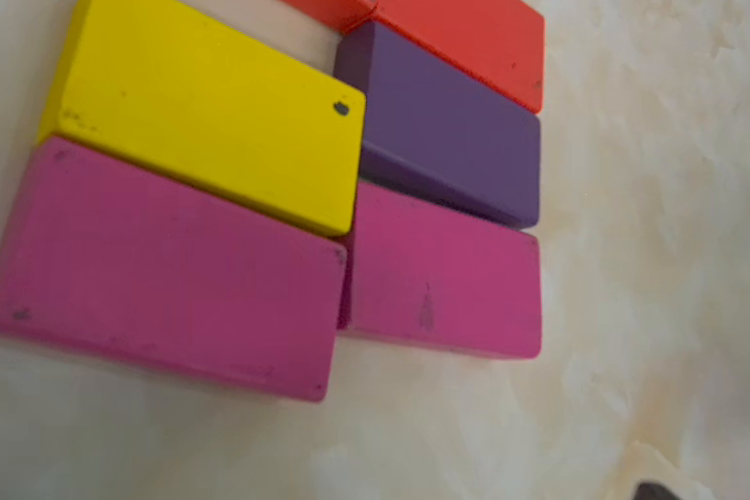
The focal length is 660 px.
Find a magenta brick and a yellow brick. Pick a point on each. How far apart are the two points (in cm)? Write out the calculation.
Magenta brick: pixel (140, 273), depth ≈ 10.4 cm
Yellow brick: pixel (173, 90), depth ≈ 11.4 cm
Difference in the image plane ≈ 2.8 cm
Depth difference = 11.4 - 10.4 = 1.0 cm
Total distance = √(difference in the image plane² + depth difference²) = √(2.8² + 1.0²) = 3.0 cm
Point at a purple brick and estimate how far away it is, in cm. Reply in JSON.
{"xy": [451, 143], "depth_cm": 15.4}
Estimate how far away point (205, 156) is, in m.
0.115
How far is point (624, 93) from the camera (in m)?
0.234
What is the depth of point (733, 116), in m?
0.283
